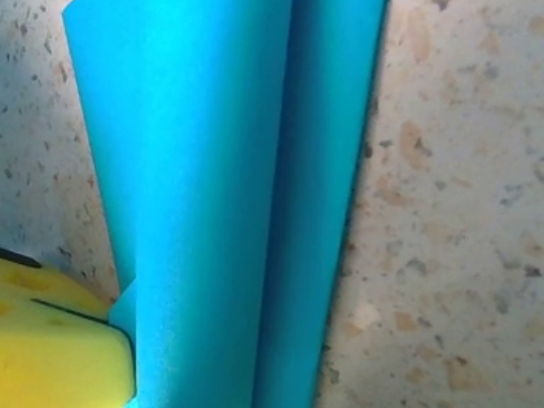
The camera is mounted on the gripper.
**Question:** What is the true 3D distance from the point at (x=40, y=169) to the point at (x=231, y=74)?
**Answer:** approx. 0.093 m

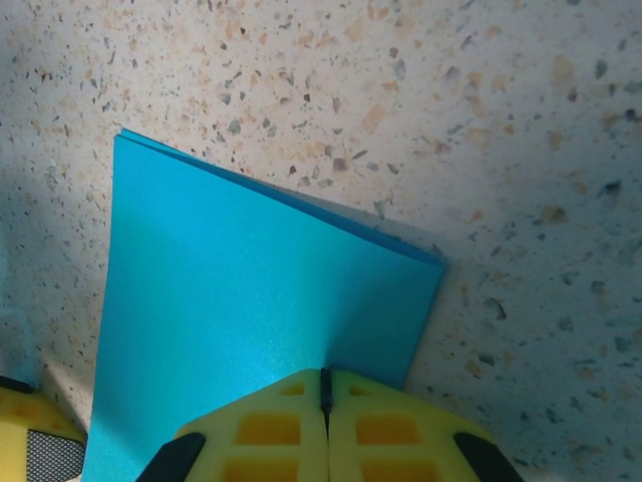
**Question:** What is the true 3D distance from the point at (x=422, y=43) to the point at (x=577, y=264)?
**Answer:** approx. 0.047 m

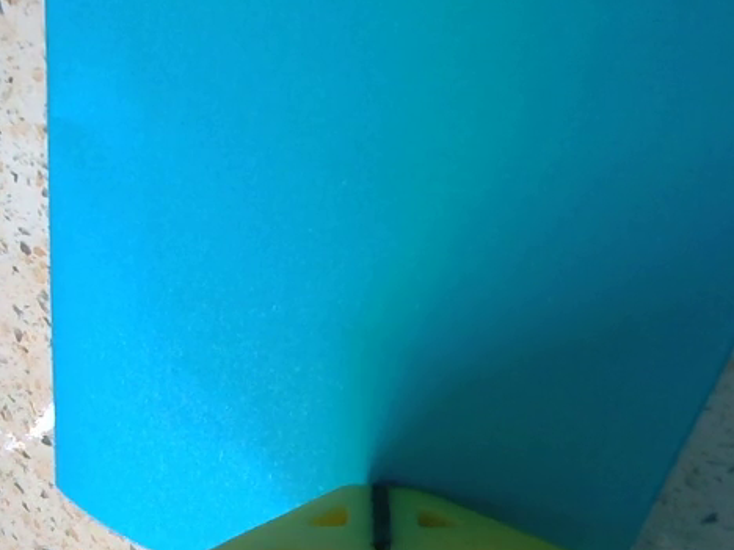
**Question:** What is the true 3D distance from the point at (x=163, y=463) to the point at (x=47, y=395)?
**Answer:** approx. 0.031 m

